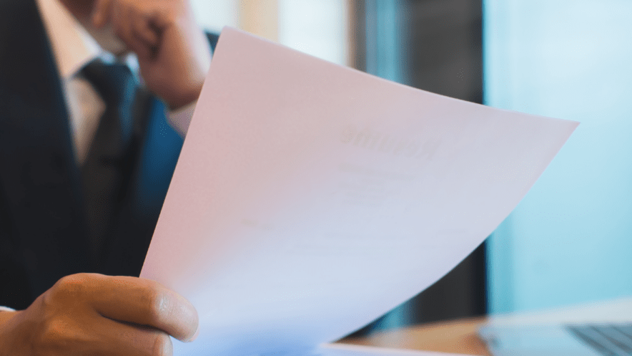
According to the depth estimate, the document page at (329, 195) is 11.2 inches from the camera.
